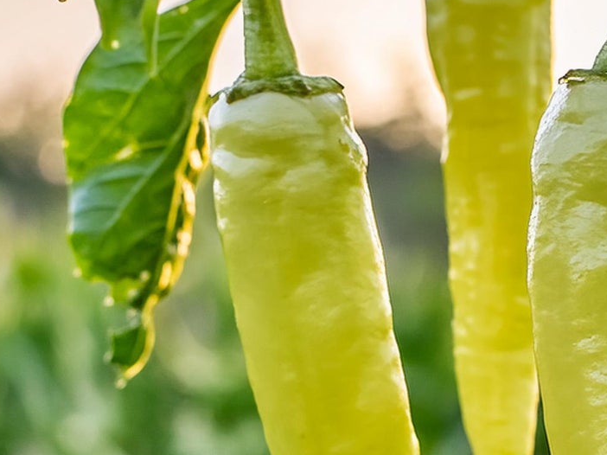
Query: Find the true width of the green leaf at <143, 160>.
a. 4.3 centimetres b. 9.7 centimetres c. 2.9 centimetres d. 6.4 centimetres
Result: c. 2.9 centimetres
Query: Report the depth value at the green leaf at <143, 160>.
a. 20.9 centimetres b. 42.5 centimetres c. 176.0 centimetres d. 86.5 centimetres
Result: b. 42.5 centimetres
